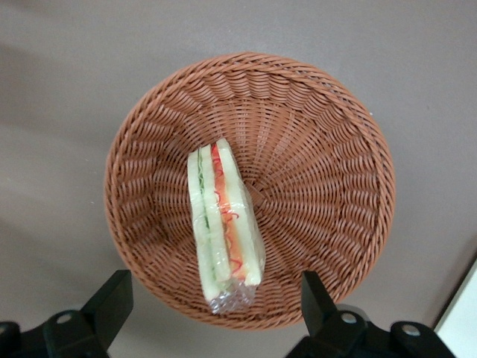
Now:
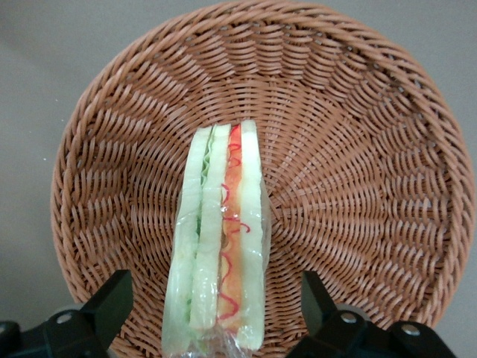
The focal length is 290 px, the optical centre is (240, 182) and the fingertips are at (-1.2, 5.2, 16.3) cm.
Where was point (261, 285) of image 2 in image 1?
[252, 247]
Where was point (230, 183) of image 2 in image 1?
[219, 189]
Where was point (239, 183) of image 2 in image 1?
[225, 187]
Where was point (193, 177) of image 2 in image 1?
[195, 192]
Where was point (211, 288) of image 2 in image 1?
[222, 257]
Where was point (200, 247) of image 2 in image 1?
[211, 236]
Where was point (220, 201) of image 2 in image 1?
[216, 202]
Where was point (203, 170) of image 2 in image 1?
[200, 184]
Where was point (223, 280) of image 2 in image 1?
[230, 251]
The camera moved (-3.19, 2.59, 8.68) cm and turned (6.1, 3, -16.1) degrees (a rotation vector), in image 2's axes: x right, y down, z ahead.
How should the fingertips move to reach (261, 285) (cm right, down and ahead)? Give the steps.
In image 1: (252, 247)
Lens distortion: small
Without the rotation = (252, 247) rotated by (-6.1, -3, 16.1) degrees = (214, 279)
Parallax in x = 214 − 261 = -47 px
Pixels from centre = 214 − 240 = -26 px
Depth = (focal length × move right − pixels from centre × move ahead) ÷ parallax = (290 × (-3.19) − (-26) × 8.68) ÷ (-47) = (-925.1 − (-225.68)) ÷ (-47) = -699.42 ÷ (-47) = 14.9 cm
Right of the camera = (x − centre x) × depth ÷ focal length = (261 − 240) × 14.9 ÷ 290 = 1.1 cm
Down from the camera = (y − centre y) × depth ÷ focal length = (285 − 182) × 14.9 ÷ 290 = 5.3 cm
Offset = (right, down, depth) − fingertips = (1.1, 5.3, 14.9) − (-1.2, 5.2, 16.3) = (2.3, 0.1, -1.4) cm
Between the fingers? maybe
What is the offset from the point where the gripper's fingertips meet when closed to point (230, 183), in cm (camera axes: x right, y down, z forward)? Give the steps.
In image 1: (219, 189)
Lens distortion: small
Without the rotation = (219, 189) rotated by (-6.1, -3, 16.1) degrees = (198, 211)
Parallax in x = 198 − 230 = -32 px
Pixels from centre = 198 − 240 = -42 px
Depth = (focal length × move right − pixels from centre × move ahead) ÷ parallax = (290 × (-3.19) − (-42) × 8.68) ÷ (-32) = (-925.1 − (-364.56)) ÷ (-32) = -560.54 ÷ (-32) = 17.5 cm
Right of the camera = (x − centre x) × depth ÷ focal length = (230 − 240) × 17.5 ÷ 290 = -0.6 cm
Down from the camera = (y − centre y) × depth ÷ focal length = (183 − 182) × 17.5 ÷ 290 = 0.1 cm
Offset = (right, down, depth) − fingertips = (-0.6, 0.1, 17.5) − (-1.2, 5.2, 16.3) = (0.6, -5.1, 1.2) cm
Between the fingers? no
